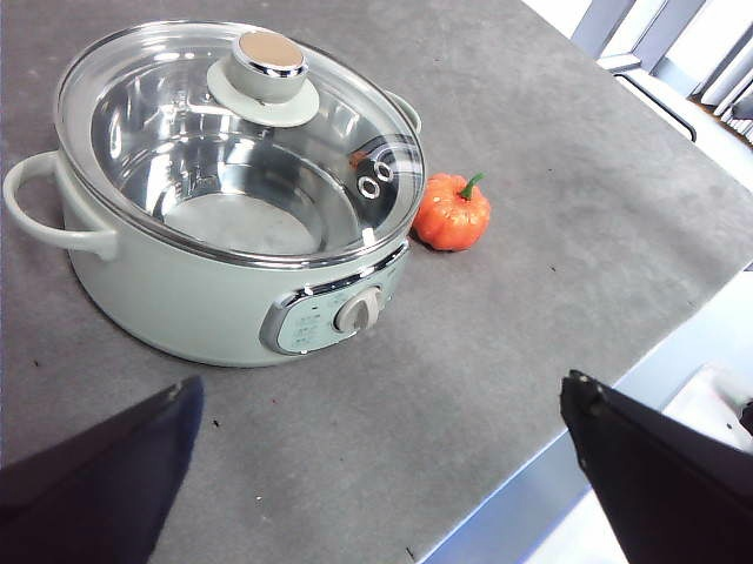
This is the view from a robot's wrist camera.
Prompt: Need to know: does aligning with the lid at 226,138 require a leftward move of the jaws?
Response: Yes.

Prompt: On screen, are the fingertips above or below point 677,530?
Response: Above.

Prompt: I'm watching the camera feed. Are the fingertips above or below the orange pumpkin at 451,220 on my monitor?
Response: Below.

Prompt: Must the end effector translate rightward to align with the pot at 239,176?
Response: No.

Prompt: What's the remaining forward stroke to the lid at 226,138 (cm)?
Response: 35.1

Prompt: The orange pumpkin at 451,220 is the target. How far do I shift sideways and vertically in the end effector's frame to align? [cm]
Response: 6.5 to the right and 5.4 down

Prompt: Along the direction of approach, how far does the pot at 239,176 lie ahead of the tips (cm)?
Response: 37.3

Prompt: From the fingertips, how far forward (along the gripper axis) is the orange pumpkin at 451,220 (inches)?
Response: 15.6

